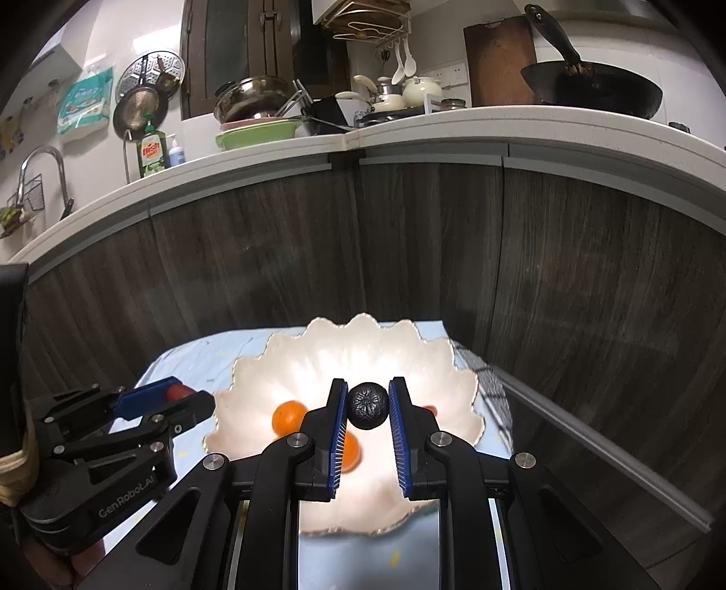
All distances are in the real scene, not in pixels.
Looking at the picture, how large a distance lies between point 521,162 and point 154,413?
0.412m

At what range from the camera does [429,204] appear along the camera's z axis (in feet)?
1.411

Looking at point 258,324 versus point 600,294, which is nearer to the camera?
point 600,294

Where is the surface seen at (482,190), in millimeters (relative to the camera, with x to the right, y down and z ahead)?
(158, -166, 334)

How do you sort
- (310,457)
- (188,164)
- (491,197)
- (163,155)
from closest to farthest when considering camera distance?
1. (310,457)
2. (491,197)
3. (188,164)
4. (163,155)

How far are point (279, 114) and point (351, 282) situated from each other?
570mm

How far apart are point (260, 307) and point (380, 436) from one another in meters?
0.430

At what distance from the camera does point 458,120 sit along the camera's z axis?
289 mm

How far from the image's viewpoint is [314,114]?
844 mm

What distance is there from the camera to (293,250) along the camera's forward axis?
59.4 cm

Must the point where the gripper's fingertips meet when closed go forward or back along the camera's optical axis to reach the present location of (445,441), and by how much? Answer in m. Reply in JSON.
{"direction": "back", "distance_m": 0.056}

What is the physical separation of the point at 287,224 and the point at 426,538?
586mm

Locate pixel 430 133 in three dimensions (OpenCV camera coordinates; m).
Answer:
(0.092, -0.259, 0.338)

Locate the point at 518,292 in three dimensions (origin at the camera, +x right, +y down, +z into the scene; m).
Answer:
(0.209, -0.026, 0.345)

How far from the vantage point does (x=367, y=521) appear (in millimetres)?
175

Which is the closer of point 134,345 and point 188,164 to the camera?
point 188,164

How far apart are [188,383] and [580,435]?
0.623m

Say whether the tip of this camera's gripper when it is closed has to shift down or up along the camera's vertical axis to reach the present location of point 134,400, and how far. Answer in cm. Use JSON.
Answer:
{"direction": "down", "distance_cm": 2.0}

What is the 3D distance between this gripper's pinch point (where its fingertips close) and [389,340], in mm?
242

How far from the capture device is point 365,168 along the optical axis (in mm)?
537

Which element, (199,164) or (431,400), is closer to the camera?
(431,400)

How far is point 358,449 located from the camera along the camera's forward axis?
9.83 inches

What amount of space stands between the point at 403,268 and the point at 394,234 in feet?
0.236

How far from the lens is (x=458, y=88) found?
0.752 m

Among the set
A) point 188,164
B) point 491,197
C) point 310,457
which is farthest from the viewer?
point 188,164

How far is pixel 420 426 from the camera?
8.4cm

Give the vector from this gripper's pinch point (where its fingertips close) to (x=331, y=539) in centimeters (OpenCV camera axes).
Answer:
(-3.4, 17.1, 6.2)
